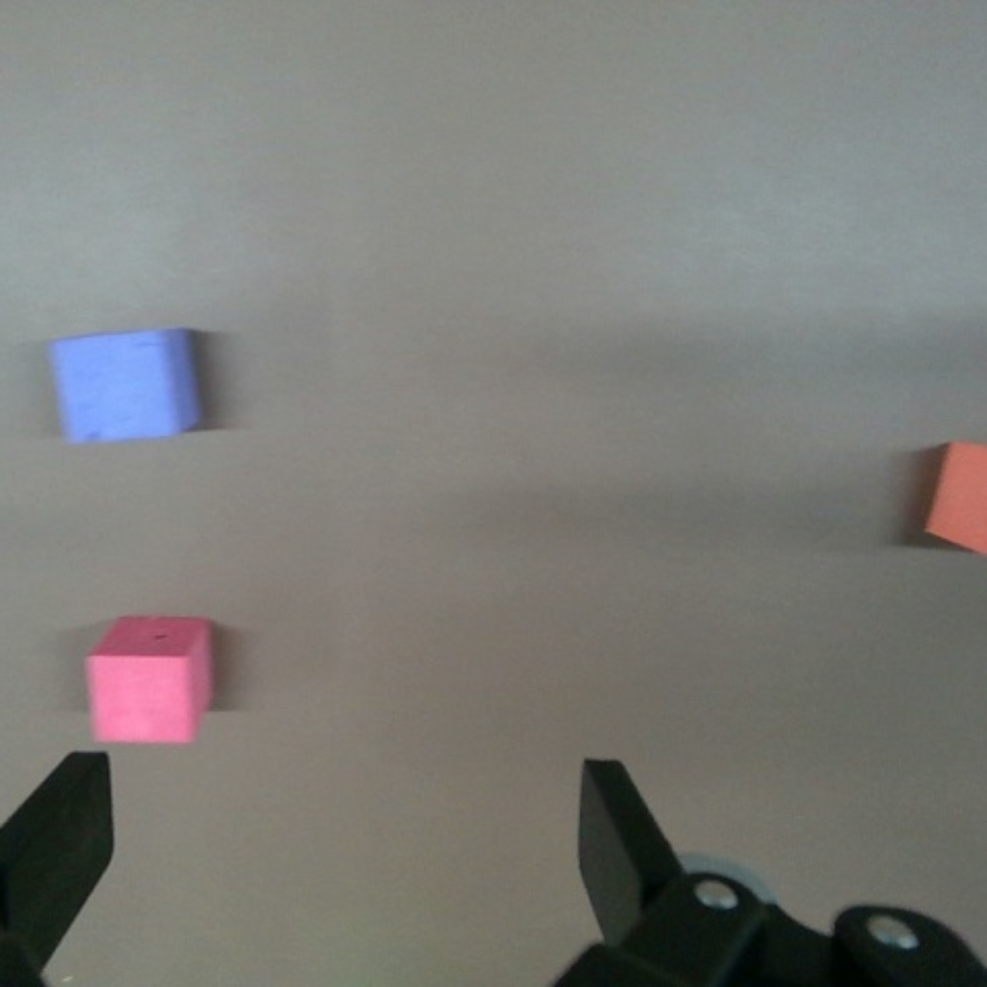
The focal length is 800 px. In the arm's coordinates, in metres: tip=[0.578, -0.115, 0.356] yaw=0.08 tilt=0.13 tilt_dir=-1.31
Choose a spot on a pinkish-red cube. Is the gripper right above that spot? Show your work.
Pinkish-red cube: pixel (151, 669)
Going straight down, the gripper lands at: (368, 479)
Error right in the image ≈ -0.135 m
Error up in the image ≈ -0.105 m
Image right, in the arm's axes = (cos(yaw), sin(yaw)) = (cos(0.08), sin(0.08)) = (0.997, 0.080)
Image up, in the arm's axes = (-sin(yaw), cos(yaw)) = (-0.080, 0.997)
Move = error right × image right + error up × image up = -0.135 × (0.997, 0.080) + (-0.105) × (-0.080, 0.997) = (-0.126, -0.115) m
Goal = tip + move = (0.578, -0.115) + (-0.126, -0.115) = (0.452, -0.230) m
Distance to move = √((-0.126)² + (-0.115)²) = 0.171 m
Lined up (within 0.02 m)? 0.171 ≥ 0.02, so no
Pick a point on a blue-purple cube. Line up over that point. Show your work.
Blue-purple cube: pixel (128, 385)
Going straight down, the gripper lands at: (368, 479)
Error right in the image ≈ -0.130 m
Error up in the image ≈ 0.069 m
Image right, in the arm's axes = (cos(yaw), sin(yaw)) = (cos(0.08), sin(0.08)) = (0.997, 0.080)
Image up, in the arm's axes = (-sin(yaw), cos(yaw)) = (-0.080, 0.997)
Move = error right × image right + error up × image up = -0.130 × (0.997, 0.080) + 0.069 × (-0.080, 0.997) = (-0.135, 0.058) m
Goal = tip + move = (0.578, -0.115) + (-0.135, 0.058) = (0.443, -0.057) m
Distance to move = √((-0.135)² + 0.058²) = 0.147 m
Lined up already (within 0.02 m)? 0.147 ≥ 0.02, so no
